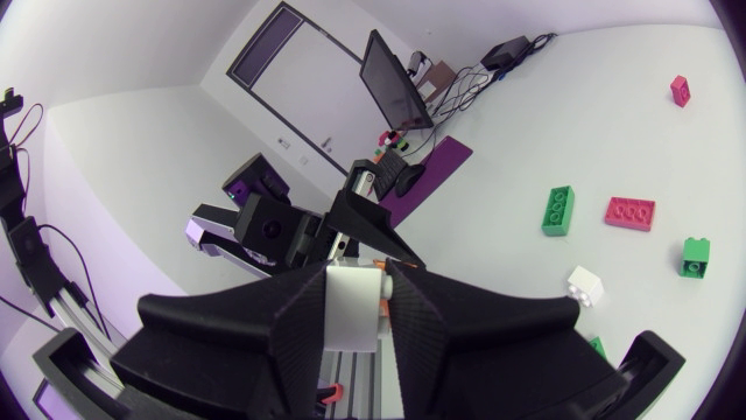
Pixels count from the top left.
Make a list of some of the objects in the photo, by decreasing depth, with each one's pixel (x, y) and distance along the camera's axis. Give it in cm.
- white door: [314, 84], 250.1 cm
- brown cardboard box: [440, 76], 193.3 cm
- black keyboard: [391, 165], 106.0 cm
- black computer monitor: [399, 100], 96.3 cm
- black computer mouse: [409, 176], 78.1 cm
- black box: [502, 56], 74.7 cm
- purple desk mat: [450, 154], 70.4 cm
- green toy brick: [556, 221], 25.3 cm

